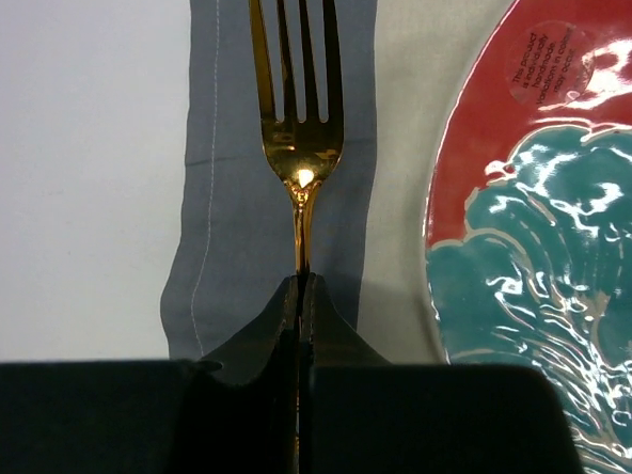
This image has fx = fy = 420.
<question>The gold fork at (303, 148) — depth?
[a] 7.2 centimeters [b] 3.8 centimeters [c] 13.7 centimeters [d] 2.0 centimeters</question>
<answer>[c]</answer>
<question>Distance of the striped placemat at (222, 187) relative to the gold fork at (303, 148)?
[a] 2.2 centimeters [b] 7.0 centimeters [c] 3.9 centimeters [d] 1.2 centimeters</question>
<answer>[b]</answer>
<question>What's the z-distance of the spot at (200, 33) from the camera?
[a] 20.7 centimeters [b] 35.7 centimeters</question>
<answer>[a]</answer>
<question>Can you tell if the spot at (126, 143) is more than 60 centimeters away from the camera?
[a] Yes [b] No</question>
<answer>[b]</answer>
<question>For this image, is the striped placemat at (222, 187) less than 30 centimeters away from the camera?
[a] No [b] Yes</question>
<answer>[b]</answer>
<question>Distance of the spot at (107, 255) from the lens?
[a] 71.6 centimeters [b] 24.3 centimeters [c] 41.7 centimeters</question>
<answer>[b]</answer>
